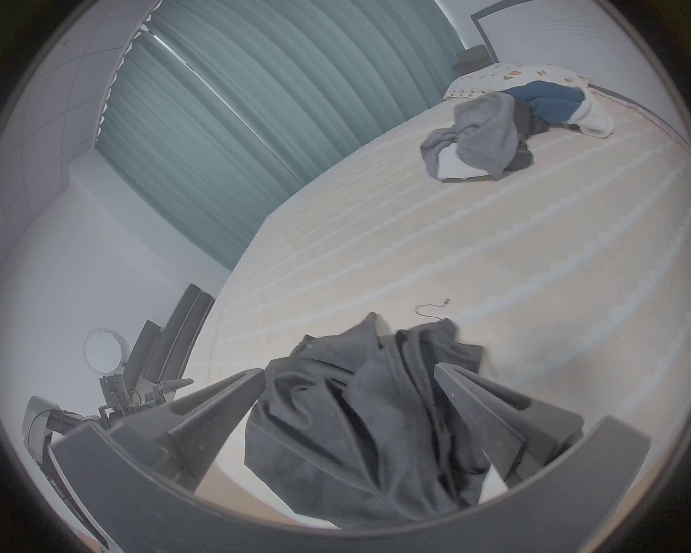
Pixel x=431, y=179 or pixel x=412, y=436, which one's closer?
A: pixel x=412, y=436
B: pixel x=431, y=179
=> A
Tell me the distance from the viewpoint to pixel x=244, y=134.
A: 45.9 inches
B: 76.2 inches
=> A
What distance separates pixel x=244, y=134 from pixel x=303, y=294?
A: 62.5 inches
B: 106.7 inches
=> A
does the camera sit more than 9 inches from pixel x=384, y=279
A: No
B: Yes
=> B
distance from camera to pixel x=303, y=294?
A: 9.4 inches
B: 5.9 inches
C: 15.2 inches
=> C
Is pixel x=396, y=185 or is pixel x=477, y=335 the farther one from the camera?
A: pixel x=396, y=185
B: pixel x=477, y=335
=> A
